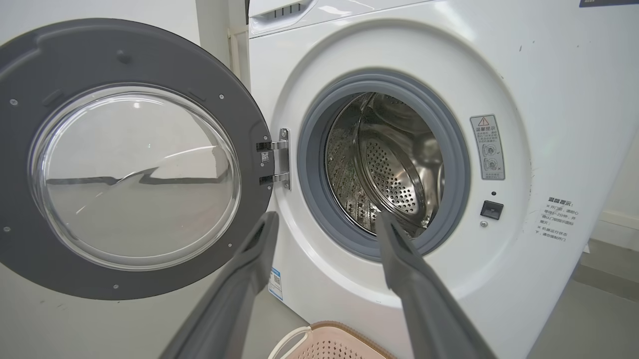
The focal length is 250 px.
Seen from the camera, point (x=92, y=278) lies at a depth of 40.6 cm.
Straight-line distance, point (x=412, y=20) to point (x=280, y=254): 57.2 cm.
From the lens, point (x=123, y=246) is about 42.4 cm away.
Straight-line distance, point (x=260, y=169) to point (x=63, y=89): 32.3 cm.
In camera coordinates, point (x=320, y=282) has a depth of 59.2 cm.
